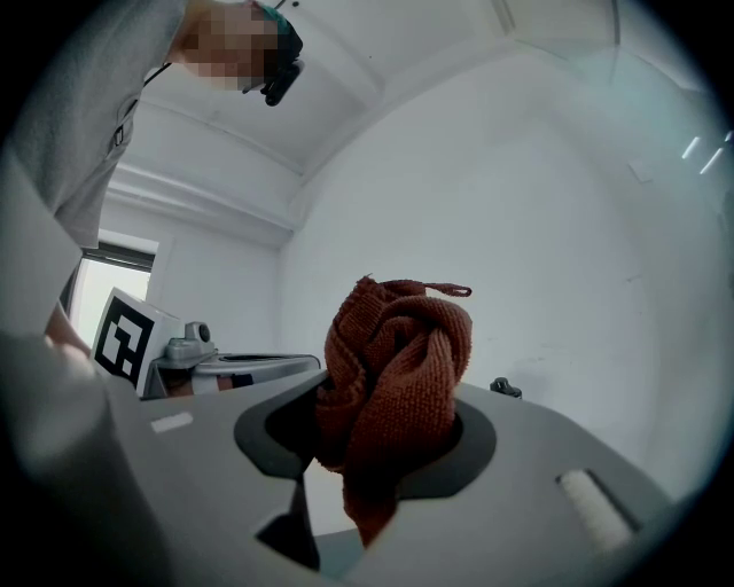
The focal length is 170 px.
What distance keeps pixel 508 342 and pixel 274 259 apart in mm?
1773

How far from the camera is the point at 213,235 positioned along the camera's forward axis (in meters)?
1.13

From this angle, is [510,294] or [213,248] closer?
[510,294]

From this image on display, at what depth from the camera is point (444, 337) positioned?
69 mm

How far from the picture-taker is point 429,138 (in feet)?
2.17

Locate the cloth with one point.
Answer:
(395, 368)

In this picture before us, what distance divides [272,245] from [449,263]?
1545 mm

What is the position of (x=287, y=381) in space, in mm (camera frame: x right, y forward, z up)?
(-42, 81, -49)

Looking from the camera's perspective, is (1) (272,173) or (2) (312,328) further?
(1) (272,173)

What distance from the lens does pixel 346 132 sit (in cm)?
139.2

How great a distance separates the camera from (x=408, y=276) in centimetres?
65.7

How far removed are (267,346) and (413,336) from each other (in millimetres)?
1586

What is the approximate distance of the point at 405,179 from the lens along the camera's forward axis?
728 millimetres

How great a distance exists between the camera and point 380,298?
0.08 m

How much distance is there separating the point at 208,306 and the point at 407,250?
143.3 cm

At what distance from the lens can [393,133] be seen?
2.709 ft

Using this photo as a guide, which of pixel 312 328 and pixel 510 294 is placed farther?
pixel 312 328

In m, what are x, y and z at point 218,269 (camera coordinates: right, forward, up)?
(-1.186, 1.138, 0.149)
